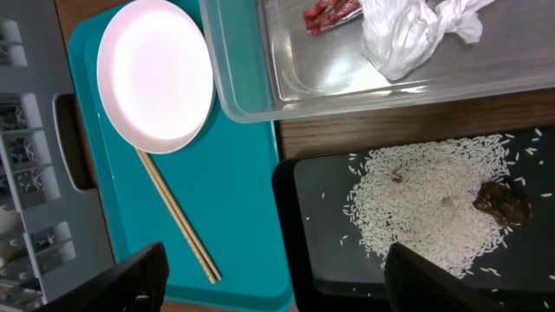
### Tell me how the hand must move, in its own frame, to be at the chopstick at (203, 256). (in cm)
Left: 10.1 cm; down: 22.0 cm; forward: 22.3 cm.

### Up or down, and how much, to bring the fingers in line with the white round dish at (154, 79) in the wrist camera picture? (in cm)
Up: 0.8 cm.

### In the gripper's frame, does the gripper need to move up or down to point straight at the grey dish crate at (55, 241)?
Down.

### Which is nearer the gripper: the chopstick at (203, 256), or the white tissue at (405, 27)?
The white tissue.

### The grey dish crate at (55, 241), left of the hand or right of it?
Left.

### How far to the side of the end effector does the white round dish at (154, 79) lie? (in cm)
Left: 16.0 cm.

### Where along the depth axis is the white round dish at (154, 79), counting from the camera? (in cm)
Roughly 36.9 cm.

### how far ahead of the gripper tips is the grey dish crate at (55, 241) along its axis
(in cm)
Roughly 23.9 cm.

